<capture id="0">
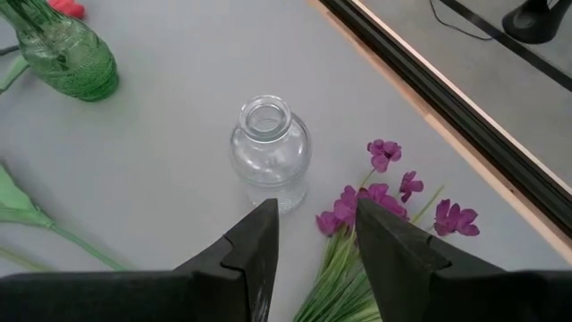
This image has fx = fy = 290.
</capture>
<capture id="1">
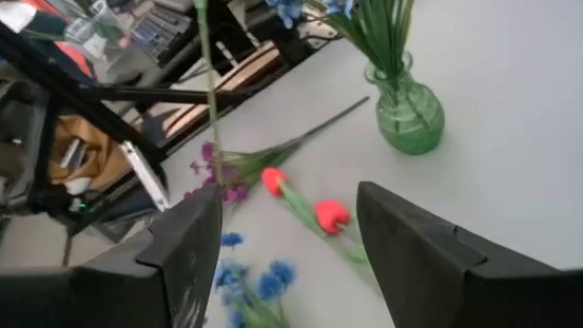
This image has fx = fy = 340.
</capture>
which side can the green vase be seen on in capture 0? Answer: left
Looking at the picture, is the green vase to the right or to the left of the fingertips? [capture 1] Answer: right
